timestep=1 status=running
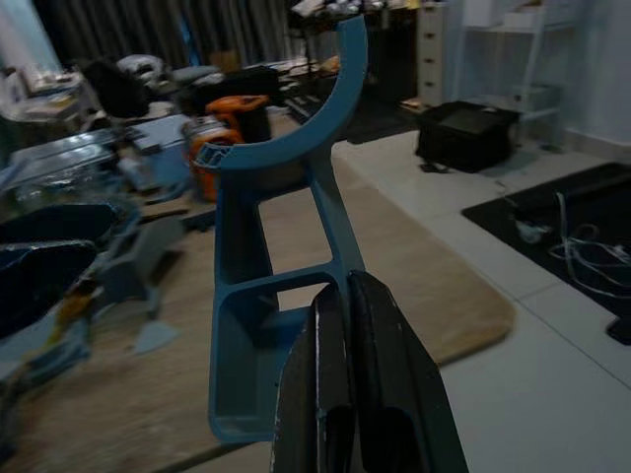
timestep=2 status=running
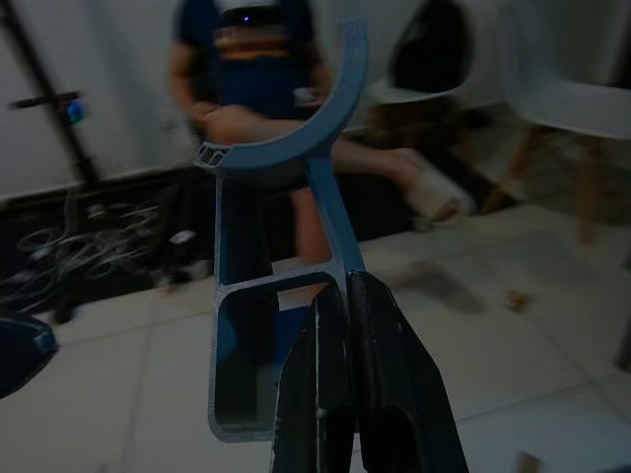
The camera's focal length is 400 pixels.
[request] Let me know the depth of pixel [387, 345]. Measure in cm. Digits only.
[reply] 7.5
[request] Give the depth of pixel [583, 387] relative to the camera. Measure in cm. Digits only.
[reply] 85.5
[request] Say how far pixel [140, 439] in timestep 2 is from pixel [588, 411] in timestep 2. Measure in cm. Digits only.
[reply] 96.2
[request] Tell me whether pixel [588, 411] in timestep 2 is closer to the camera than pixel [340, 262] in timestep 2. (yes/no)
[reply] no
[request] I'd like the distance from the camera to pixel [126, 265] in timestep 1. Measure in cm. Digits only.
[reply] 32.6
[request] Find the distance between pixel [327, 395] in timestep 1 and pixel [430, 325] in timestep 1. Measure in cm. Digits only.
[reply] 21.7
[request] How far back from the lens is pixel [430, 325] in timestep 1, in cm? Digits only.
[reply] 26.6
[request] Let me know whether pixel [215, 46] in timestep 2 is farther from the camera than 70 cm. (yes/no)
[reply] yes
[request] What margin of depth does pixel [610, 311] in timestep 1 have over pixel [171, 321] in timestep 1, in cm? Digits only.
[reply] 74.0
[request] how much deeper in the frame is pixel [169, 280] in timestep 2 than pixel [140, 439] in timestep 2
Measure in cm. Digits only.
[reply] 37.8
